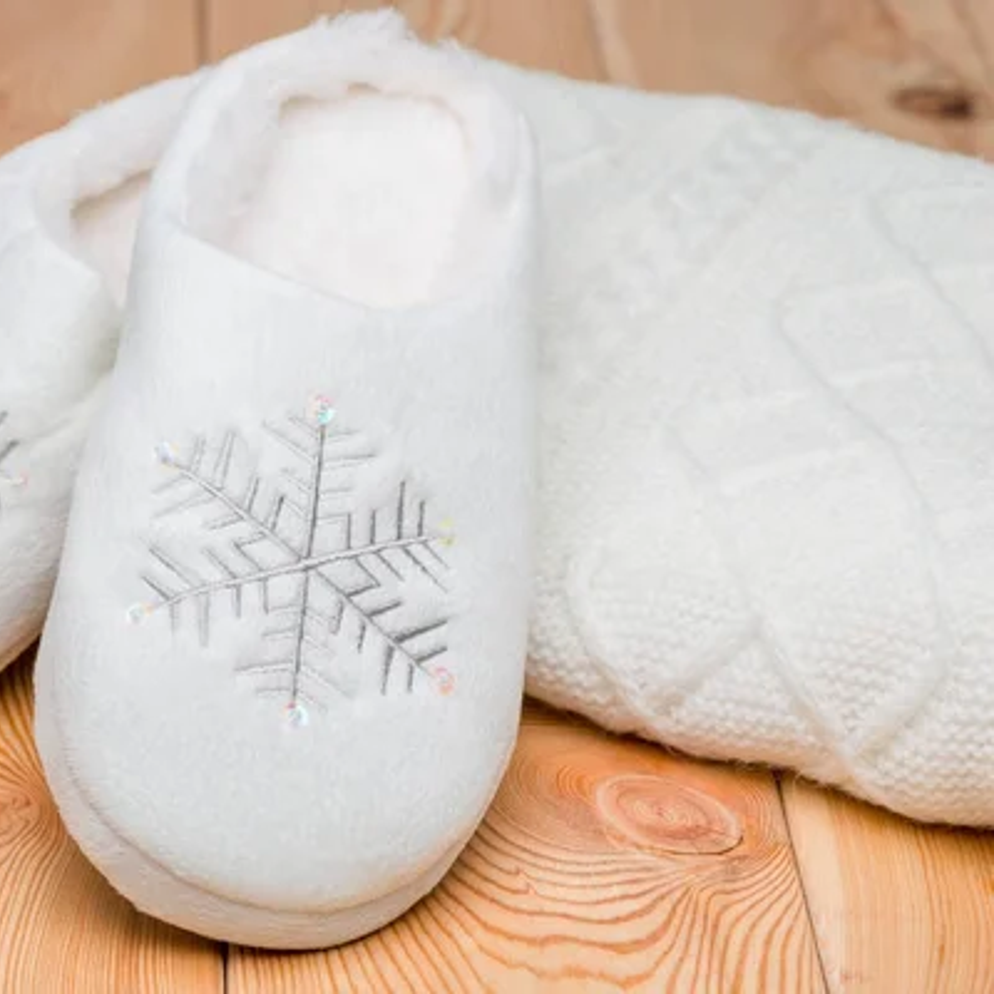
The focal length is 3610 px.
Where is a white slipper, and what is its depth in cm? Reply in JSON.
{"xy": [306, 500], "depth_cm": 81.8}
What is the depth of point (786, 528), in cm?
87.6
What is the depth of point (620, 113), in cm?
101.6
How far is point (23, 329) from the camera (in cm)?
86.1
